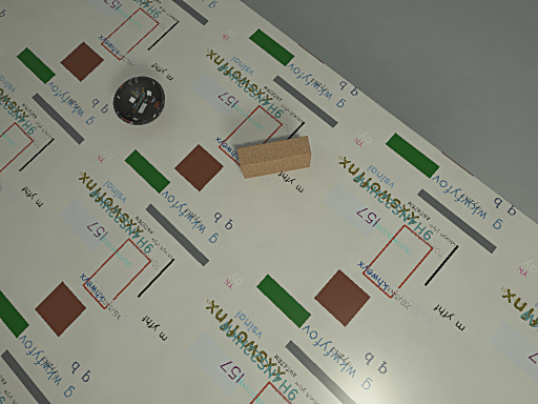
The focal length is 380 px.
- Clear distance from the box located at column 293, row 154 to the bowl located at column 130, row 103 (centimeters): 14.4
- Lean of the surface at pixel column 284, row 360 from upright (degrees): 90
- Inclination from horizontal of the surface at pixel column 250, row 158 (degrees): 1
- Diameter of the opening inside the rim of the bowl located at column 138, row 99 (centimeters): 7.3
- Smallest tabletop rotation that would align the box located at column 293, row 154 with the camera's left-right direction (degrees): 9
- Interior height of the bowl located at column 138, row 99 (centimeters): 2.5
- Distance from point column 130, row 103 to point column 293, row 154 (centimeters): 28.8
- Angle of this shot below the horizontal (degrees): 76
